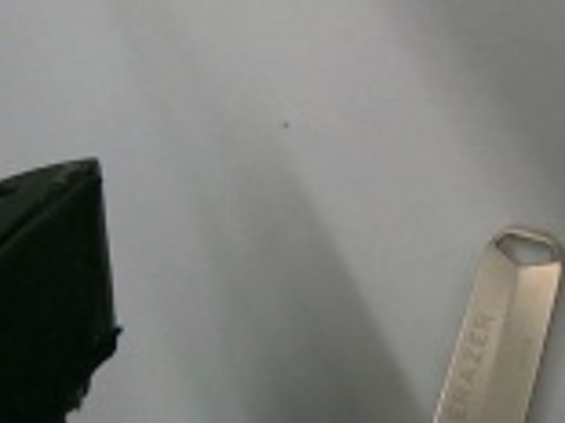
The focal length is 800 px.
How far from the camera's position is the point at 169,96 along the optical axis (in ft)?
0.48

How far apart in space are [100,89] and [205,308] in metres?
0.05

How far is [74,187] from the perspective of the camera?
8.3 cm

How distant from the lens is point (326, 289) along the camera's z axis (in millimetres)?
126

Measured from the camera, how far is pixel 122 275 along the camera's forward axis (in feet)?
0.45

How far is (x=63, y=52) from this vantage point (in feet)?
0.51

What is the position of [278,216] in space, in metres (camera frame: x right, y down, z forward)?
(0.000, 0.001, 0.132)

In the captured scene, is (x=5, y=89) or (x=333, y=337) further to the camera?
(x=5, y=89)

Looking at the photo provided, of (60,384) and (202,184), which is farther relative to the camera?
(202,184)

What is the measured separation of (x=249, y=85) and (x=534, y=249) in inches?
2.26

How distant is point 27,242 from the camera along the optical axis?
0.07m

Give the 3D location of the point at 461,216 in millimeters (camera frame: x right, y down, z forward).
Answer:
(28, 1, 124)

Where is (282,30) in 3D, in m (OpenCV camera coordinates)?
(0.000, -0.033, 0.144)

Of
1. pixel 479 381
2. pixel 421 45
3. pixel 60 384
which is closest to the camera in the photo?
pixel 60 384

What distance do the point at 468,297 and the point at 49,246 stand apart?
65mm

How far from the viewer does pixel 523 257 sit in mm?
118

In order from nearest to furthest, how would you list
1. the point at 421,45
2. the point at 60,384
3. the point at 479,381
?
the point at 60,384 < the point at 479,381 < the point at 421,45

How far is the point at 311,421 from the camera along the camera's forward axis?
120 millimetres

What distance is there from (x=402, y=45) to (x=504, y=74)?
0.75 inches

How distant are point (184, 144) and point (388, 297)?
0.04 meters

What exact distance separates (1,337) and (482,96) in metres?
0.09

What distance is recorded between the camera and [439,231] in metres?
0.12

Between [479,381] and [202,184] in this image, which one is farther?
[202,184]
